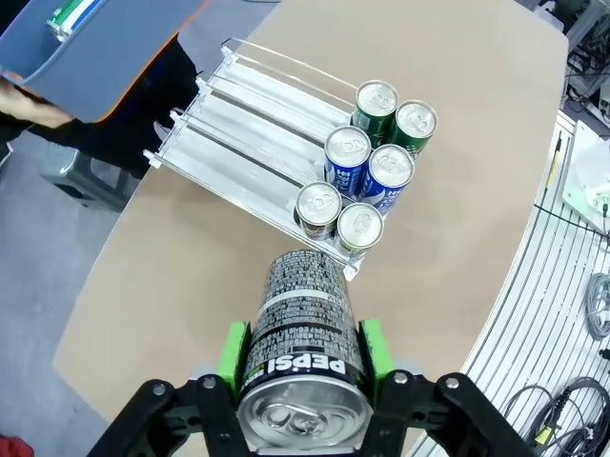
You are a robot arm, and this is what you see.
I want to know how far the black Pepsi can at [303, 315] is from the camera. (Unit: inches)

5.1 inches.

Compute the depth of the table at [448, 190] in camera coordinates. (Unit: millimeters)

505 millimeters.

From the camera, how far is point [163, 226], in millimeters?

514 millimeters.

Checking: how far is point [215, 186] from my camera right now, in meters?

0.517 meters.

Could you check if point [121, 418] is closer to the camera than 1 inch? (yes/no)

No.

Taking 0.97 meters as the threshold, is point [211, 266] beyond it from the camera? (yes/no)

No.

